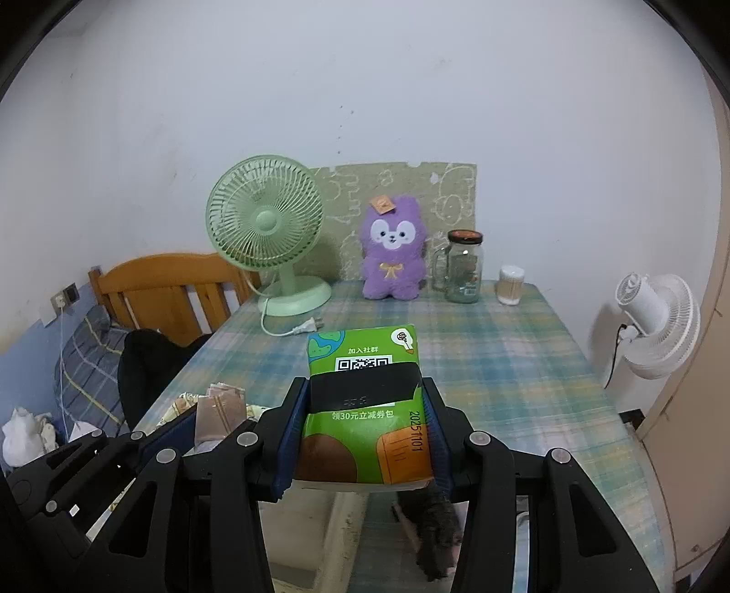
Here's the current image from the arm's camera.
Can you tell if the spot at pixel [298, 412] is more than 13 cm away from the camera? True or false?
false

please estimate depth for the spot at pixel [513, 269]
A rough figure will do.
I'd estimate 52 cm.

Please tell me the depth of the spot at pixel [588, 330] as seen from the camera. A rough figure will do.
Looks like 66 cm.

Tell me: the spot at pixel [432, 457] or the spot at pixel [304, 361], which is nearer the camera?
That would be the spot at pixel [432, 457].

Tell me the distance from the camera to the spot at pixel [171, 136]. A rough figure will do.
About 55 cm from the camera.

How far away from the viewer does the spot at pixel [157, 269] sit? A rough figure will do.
Maybe 75 cm.

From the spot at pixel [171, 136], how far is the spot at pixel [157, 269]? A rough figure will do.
About 44 cm, straight-line.

